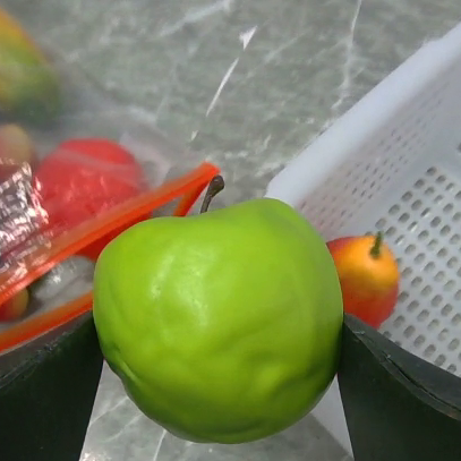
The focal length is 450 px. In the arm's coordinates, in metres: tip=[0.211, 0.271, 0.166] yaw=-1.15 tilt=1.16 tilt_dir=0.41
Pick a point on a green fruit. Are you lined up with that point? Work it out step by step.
Green fruit: at (219, 314)
Going straight down, the gripper lands at: (218, 324)
Error right in the image ≈ 0.001 m
Error up in the image ≈ -0.004 m
Image right, in the arm's axes = (cos(yaw), sin(yaw)) = (cos(-1.15), sin(-1.15)) = (0.408, -0.913)
Image up, in the arm's axes = (-sin(yaw), cos(yaw)) = (0.913, 0.408)
Move = error right × image right + error up × image up = 0.001 × (0.408, -0.913) + (-0.004) × (0.913, 0.408) = (-0.003, -0.003) m
Goal = tip + move = (0.211, 0.271) + (-0.003, -0.003) = (0.208, 0.268) m
Distance to move = √((-0.003)² + (-0.003)²) = 0.004 m
Lined up (within 0.02 m)? 0.004 < 0.02, so yes
